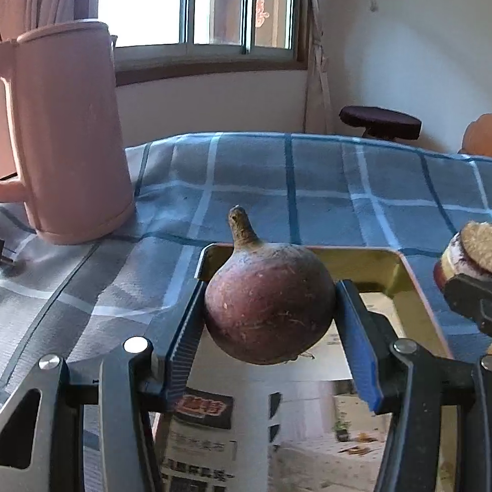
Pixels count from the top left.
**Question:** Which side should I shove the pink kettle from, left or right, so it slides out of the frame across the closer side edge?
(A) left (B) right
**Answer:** B

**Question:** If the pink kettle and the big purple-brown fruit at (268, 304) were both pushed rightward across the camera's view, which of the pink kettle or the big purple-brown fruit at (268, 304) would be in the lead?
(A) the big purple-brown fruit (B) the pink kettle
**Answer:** A

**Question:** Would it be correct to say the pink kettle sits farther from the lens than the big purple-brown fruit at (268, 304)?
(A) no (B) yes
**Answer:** B

